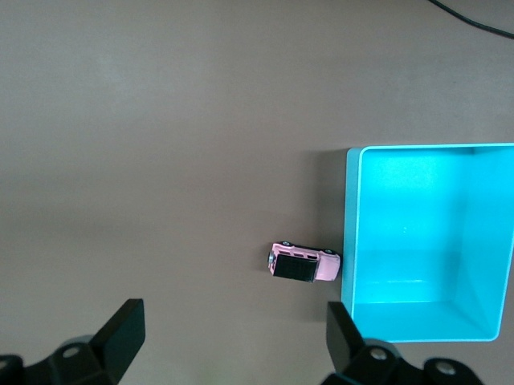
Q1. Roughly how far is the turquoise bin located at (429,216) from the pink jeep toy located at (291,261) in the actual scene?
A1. ~26.2 cm

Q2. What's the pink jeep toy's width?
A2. ~5.9 cm

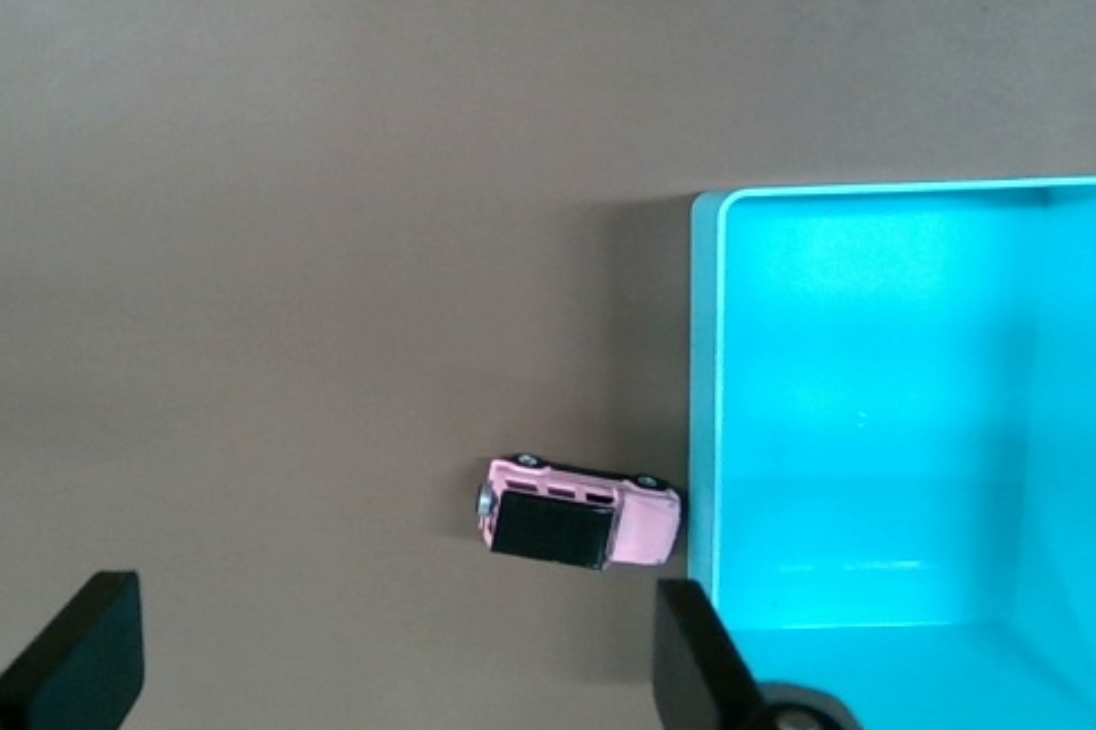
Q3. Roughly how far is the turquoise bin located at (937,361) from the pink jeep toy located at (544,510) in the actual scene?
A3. ~26.8 cm

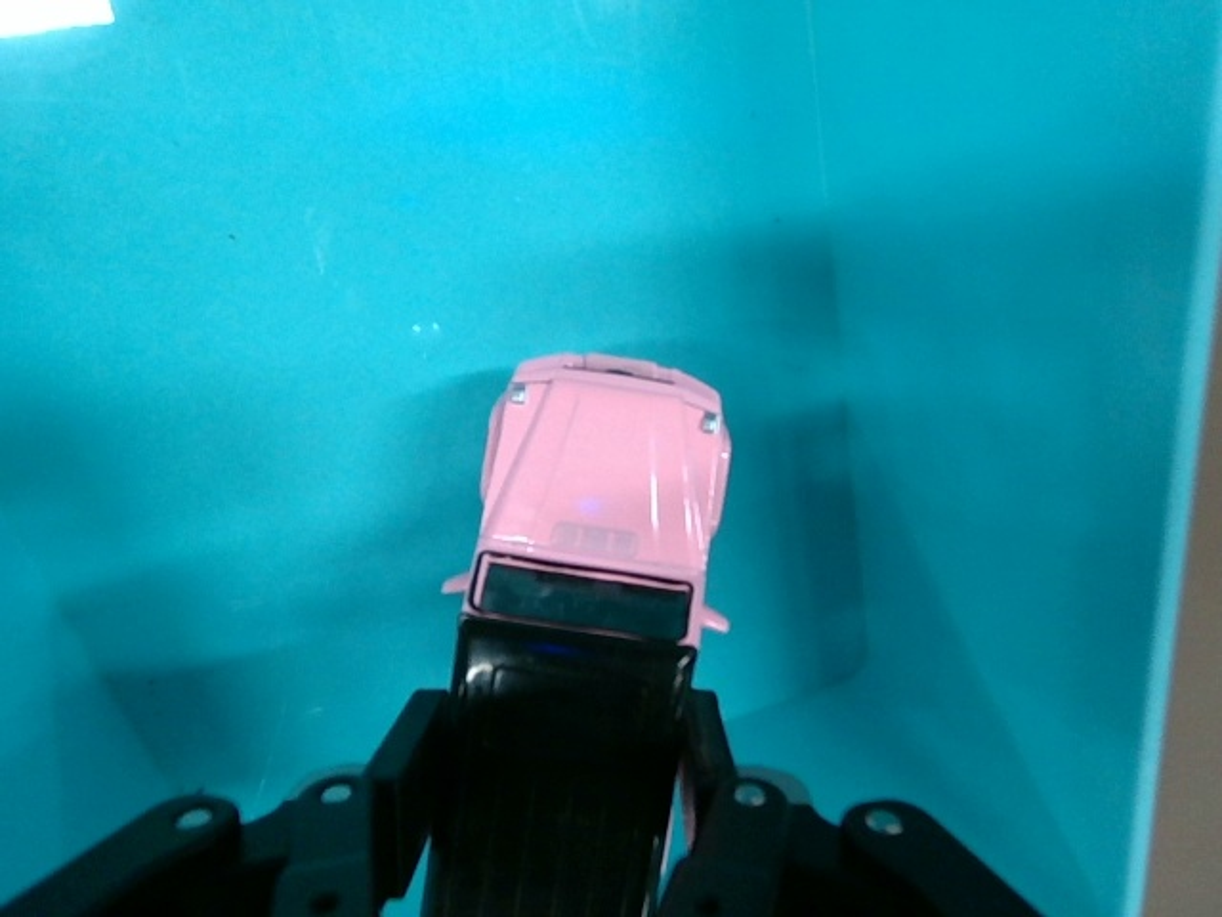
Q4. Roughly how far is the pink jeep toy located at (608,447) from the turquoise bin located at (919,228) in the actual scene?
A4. ~9.2 cm

